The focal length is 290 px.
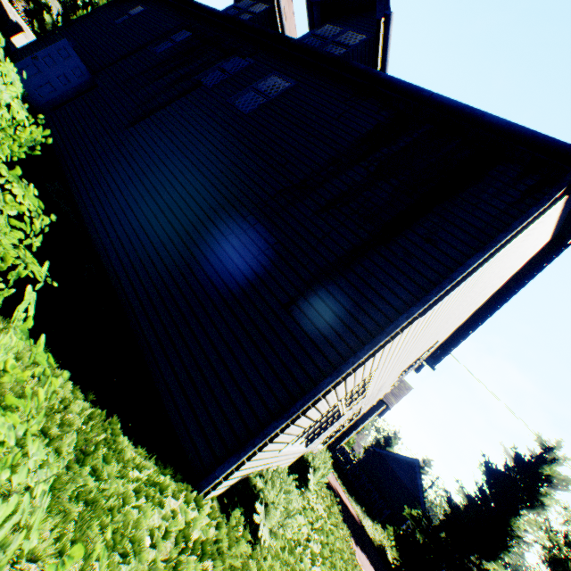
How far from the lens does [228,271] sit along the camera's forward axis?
15.8 ft

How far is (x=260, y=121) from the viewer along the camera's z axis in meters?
6.74

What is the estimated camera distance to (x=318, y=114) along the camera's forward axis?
21.1 ft

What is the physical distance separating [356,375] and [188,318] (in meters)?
2.67

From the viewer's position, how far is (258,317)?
4.30 m

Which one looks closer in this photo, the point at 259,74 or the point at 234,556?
the point at 234,556

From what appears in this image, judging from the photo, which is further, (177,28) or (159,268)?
(177,28)

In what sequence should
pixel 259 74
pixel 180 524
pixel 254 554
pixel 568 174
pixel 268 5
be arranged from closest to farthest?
pixel 180 524 → pixel 254 554 → pixel 568 174 → pixel 259 74 → pixel 268 5

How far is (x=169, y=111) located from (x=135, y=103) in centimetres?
155

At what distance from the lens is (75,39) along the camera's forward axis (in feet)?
41.1

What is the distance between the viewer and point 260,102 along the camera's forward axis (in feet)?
35.6

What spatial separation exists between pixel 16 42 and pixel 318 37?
22.5 meters

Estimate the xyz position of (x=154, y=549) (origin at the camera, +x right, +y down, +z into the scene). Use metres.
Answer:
(-1.03, 2.08, 2.26)

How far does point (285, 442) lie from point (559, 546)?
54.8 meters

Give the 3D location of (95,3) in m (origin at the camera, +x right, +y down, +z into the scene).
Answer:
(-21.02, -31.16, 31.50)

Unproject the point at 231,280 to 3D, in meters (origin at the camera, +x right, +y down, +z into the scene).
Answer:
(-0.89, -0.08, 4.71)

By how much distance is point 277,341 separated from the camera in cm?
405

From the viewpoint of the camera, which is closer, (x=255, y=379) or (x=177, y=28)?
(x=255, y=379)

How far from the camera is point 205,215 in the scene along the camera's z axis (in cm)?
558

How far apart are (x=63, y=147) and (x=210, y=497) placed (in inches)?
375

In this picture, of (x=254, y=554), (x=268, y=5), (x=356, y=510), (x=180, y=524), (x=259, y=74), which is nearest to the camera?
(x=180, y=524)

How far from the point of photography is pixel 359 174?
5301 millimetres

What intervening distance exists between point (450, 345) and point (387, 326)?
10535 mm
